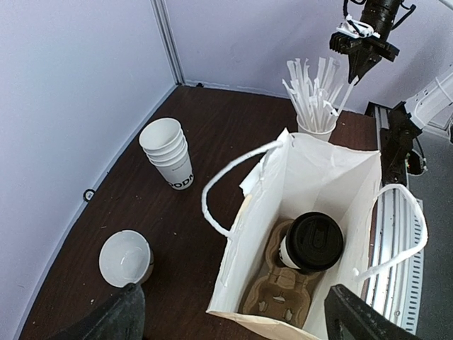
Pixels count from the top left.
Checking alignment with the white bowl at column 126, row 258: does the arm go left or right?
left
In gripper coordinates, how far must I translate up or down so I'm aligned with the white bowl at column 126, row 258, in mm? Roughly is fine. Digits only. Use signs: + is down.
254
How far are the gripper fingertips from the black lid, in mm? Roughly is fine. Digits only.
252
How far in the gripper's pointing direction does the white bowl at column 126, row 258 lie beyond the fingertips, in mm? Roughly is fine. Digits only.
272
